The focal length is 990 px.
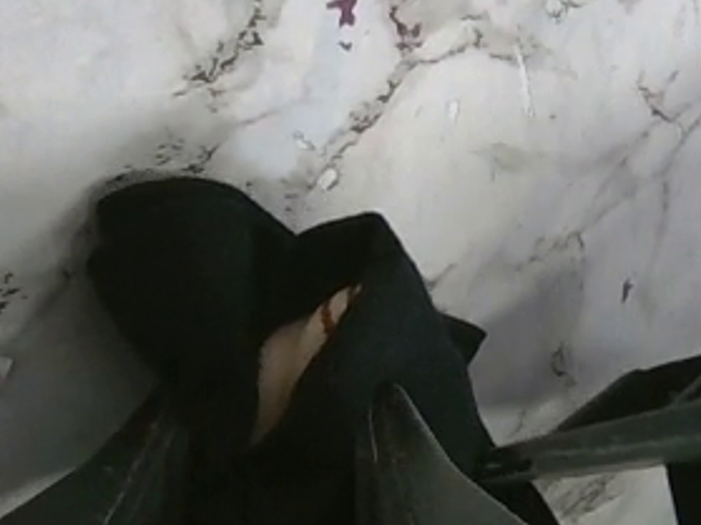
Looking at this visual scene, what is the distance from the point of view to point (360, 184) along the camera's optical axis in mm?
174

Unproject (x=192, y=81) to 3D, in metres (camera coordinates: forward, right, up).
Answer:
(0.138, -0.022, 0.025)

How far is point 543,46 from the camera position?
0.20 metres

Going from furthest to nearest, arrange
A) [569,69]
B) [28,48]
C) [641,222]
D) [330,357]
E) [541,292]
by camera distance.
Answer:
[641,222]
[541,292]
[569,69]
[330,357]
[28,48]

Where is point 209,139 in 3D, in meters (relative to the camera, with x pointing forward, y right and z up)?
(0.144, -0.021, 0.018)

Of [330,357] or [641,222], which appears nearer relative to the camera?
[330,357]

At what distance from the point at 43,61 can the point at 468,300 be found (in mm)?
119

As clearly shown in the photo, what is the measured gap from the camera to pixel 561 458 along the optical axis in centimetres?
17.8

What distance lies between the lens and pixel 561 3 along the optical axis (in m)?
0.20

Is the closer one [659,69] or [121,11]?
[121,11]

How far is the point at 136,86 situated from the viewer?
131 mm

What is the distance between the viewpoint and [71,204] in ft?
0.43

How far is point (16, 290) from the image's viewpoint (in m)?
0.13

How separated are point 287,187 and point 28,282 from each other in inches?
1.85

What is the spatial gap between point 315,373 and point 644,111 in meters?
0.14

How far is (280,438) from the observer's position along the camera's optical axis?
0.14 meters

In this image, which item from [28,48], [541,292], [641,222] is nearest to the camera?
[28,48]

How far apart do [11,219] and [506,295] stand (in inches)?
5.12

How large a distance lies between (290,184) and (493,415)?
10.9 centimetres

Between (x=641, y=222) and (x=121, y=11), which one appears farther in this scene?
(x=641, y=222)

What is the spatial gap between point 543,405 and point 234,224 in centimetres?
15.0

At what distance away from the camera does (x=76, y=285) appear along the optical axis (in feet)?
0.44

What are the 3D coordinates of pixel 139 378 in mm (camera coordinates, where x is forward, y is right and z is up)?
(150, -33, -18)
